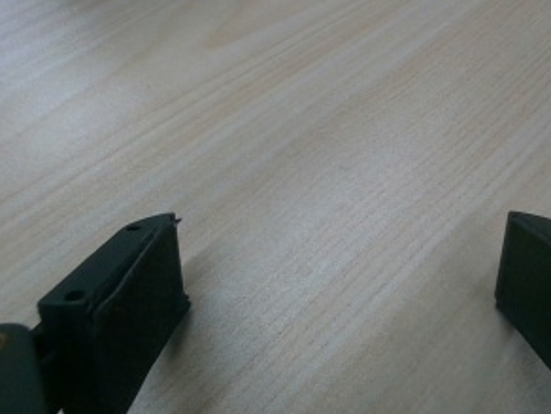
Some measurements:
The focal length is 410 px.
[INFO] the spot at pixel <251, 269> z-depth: 10.8 centimeters.
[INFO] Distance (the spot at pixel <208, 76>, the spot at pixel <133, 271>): 9.1 centimeters.
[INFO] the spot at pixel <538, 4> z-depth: 15.3 centimeters.
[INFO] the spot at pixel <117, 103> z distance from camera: 13.9 centimeters.
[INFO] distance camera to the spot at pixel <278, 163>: 12.4 centimeters.
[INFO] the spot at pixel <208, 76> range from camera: 14.3 centimeters.
